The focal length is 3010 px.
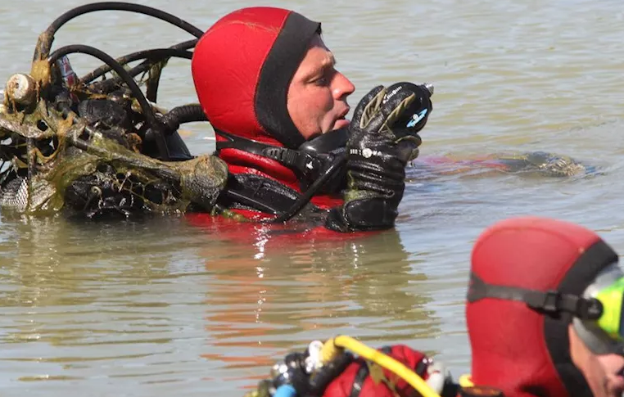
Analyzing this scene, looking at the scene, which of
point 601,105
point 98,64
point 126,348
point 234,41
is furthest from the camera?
point 98,64

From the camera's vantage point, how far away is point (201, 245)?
1356cm

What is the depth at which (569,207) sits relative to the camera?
566 inches

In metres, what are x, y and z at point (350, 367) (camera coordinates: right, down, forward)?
(0.10, 0.42, 7.43)

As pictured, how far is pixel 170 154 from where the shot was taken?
1488cm

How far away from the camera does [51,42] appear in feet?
46.3

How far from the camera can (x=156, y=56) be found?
14695 millimetres

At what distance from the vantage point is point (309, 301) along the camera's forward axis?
450 inches

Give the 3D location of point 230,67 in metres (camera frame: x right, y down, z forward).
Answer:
(-0.36, -0.57, 13.20)

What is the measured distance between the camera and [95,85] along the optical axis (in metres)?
14.7

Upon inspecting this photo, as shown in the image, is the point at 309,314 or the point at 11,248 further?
the point at 11,248

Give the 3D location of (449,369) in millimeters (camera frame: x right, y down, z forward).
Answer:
(425, 527, 9282)

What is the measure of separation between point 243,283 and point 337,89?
1677 millimetres

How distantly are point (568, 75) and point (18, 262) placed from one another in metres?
8.74

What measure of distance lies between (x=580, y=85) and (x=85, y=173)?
24.2 feet

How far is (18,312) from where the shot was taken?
11.5m

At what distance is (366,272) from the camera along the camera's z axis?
12368 mm

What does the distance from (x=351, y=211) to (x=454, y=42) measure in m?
11.5

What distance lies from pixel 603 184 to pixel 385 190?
111 inches

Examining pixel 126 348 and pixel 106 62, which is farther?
pixel 106 62

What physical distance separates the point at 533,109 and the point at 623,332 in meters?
12.9

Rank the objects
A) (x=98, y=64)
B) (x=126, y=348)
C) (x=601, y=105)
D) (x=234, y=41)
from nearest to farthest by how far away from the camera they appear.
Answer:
(x=126, y=348)
(x=234, y=41)
(x=601, y=105)
(x=98, y=64)

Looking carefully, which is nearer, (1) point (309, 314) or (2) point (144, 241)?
(1) point (309, 314)
